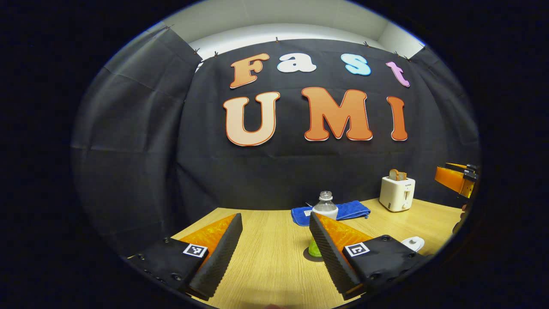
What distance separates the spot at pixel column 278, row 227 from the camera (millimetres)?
Close to 425mm.
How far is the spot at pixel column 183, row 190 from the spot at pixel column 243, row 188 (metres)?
Roughly 0.403m.
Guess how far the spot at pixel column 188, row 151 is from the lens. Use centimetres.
About 64.5cm.
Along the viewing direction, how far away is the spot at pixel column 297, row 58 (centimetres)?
It's about 63.4cm away.
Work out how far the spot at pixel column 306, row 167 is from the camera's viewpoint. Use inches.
It's 21.9in away.
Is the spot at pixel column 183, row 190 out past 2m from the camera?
No.
